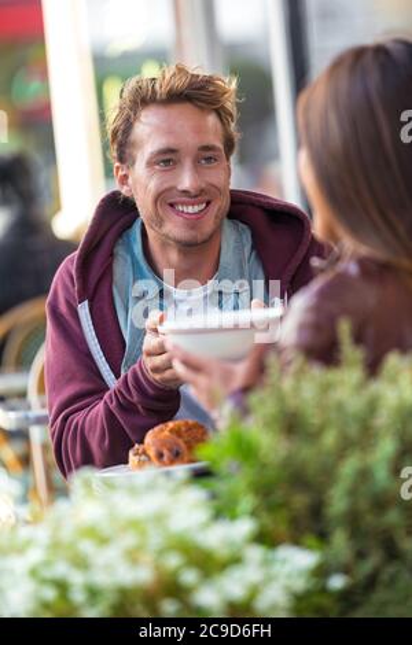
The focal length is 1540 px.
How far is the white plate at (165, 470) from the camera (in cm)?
211.9
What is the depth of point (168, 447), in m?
2.20
